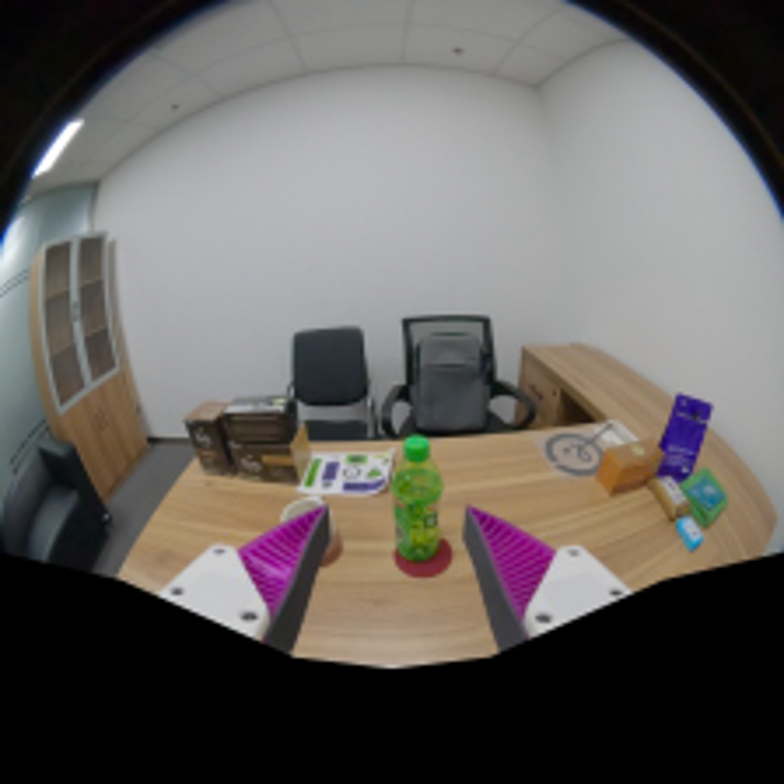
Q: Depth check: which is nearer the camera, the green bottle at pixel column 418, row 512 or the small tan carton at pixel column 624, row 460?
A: the green bottle
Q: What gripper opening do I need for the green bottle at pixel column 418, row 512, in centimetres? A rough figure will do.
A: about 6 cm
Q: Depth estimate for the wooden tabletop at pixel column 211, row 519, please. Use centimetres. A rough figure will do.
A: about 47 cm
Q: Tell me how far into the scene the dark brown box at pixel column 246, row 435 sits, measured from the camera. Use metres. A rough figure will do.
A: about 0.54 m
